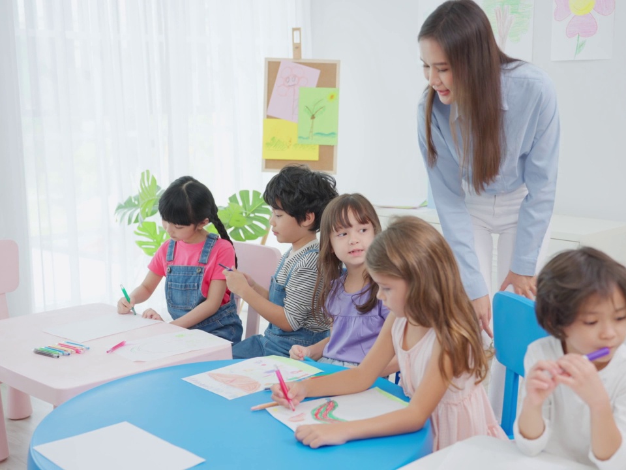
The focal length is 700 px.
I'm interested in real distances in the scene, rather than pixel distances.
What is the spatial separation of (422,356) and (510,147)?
0.69 m

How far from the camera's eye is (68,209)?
3.67 meters

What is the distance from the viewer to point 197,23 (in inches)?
161

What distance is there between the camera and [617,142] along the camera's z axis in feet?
10.7

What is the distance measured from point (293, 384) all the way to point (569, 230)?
6.65 ft

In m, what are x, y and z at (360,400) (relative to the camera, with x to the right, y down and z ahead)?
(0.09, 0.31, 1.31)

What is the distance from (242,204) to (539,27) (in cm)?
171

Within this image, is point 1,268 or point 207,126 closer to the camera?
point 1,268

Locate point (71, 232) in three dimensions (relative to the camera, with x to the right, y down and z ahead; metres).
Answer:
(-1.25, -0.02, 3.69)

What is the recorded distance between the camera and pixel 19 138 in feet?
11.3

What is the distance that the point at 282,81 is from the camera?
3745 mm

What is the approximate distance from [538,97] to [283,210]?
82 centimetres

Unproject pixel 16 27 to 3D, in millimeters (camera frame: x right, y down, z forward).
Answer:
(-1416, -991, 3410)

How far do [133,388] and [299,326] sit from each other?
29.7 inches

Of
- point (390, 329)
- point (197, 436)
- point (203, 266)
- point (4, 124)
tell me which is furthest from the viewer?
point (4, 124)

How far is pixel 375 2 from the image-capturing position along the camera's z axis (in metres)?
4.37

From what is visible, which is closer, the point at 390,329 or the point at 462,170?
the point at 390,329

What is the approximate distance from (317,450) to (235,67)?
11.6ft

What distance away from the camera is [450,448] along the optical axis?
0.99m

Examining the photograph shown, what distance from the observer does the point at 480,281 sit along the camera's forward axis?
6.04ft

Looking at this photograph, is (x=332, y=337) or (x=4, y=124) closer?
(x=332, y=337)

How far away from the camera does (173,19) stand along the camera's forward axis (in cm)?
396

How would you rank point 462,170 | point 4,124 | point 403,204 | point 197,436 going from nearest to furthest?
point 197,436 → point 462,170 → point 4,124 → point 403,204
